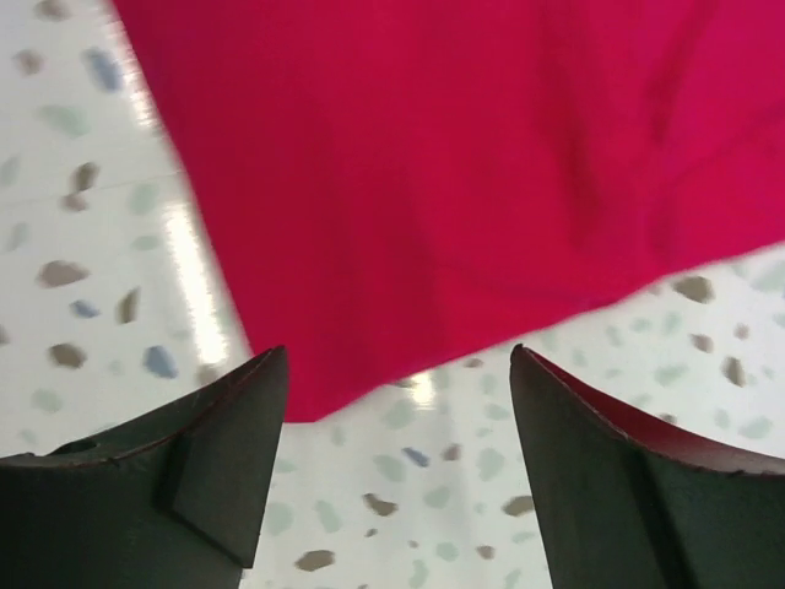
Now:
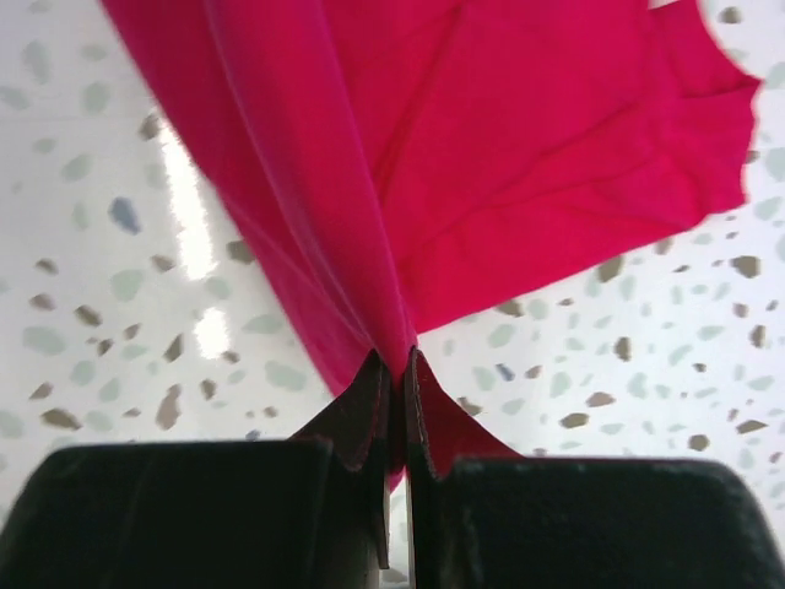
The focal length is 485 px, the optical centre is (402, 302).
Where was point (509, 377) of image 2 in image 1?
[423, 462]
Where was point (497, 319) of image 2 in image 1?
[391, 395]
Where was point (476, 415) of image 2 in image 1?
[392, 513]
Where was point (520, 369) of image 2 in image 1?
[434, 451]
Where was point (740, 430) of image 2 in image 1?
hidden
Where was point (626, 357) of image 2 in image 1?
hidden
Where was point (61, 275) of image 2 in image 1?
out of view
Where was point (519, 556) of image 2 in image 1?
on the gripper
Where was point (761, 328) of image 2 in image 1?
[734, 361]
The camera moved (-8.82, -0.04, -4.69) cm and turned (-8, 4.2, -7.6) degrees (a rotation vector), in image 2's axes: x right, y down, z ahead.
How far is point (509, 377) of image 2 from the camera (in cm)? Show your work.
In image 1: (423, 462)
Lens distortion: small
Without the rotation = (423, 462) rotated by (8, -4.2, 7.6) degrees = (371, 389)
Disparity in x = 371 − 509 = -138 px
Pixels from centre = 371 − 402 = -31 px
Depth = (focal length × move right − pixels from centre × move ahead) ÷ disparity = (485 × (-8.82) − (-31) × (-4.69)) ÷ (-138) = (-4277.7 − 145.39) ÷ (-138) = -4423.09 ÷ (-138) = 32.1 cm
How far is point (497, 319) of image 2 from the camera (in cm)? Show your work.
In image 1: (391, 395)
Lens distortion: small
Without the rotation = (391, 395) rotated by (8, -4.2, 7.6) degrees = (348, 322)
Disparity in x = 348 − 497 = -149 px
Pixels from centre = 348 − 402 = -54 px
Depth = (focal length × move right − pixels from centre × move ahead) ÷ disparity = (485 × (-8.82) − (-54) × (-4.69)) ÷ (-149) = (-4277.7 − 253.26) ÷ (-149) = -4530.96 ÷ (-149) = 30.4 cm
